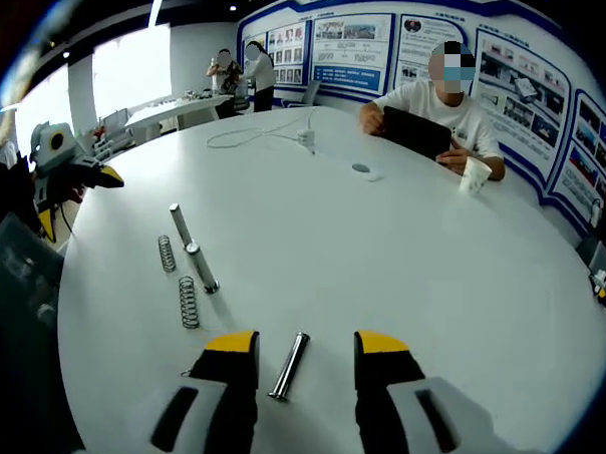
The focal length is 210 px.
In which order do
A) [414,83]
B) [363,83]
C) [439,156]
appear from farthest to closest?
[363,83] > [414,83] > [439,156]

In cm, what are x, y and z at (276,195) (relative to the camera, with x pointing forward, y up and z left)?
(31.9, 4.8, 4.1)

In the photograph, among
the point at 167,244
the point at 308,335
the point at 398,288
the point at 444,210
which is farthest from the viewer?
the point at 444,210

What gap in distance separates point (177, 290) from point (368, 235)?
0.767 ft

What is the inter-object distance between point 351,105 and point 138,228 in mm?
2537

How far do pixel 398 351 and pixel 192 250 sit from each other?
6.17 inches

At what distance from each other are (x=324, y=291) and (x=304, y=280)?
0.91 inches

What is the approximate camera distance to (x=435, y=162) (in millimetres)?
518

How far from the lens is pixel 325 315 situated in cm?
17.6

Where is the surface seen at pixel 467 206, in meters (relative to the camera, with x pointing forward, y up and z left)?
(0.342, 0.045, -0.341)

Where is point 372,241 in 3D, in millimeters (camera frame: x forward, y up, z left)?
(252, -17, -87)

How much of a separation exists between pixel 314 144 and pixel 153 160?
1.462ft

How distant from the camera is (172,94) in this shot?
3.03m

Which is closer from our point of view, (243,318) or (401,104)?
(243,318)

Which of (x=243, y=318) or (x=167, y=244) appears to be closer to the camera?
(x=243, y=318)

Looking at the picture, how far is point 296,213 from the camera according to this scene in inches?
11.25

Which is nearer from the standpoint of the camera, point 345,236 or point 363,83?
point 345,236

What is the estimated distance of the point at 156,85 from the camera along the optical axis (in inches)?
103.82

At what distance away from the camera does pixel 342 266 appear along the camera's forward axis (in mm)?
220

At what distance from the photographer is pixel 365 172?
40.3 cm

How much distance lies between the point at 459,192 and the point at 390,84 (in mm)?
1959

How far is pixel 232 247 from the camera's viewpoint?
23.4 centimetres

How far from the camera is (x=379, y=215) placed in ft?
0.96
